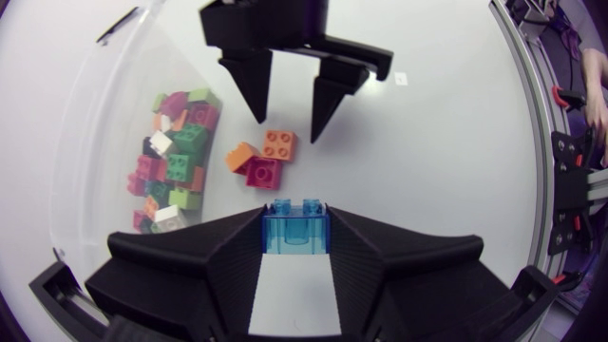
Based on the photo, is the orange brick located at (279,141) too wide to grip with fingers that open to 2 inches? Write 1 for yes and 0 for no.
0
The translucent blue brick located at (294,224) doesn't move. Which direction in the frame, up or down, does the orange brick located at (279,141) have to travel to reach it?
down
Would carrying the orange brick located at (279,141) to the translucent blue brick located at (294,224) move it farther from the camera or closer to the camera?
closer
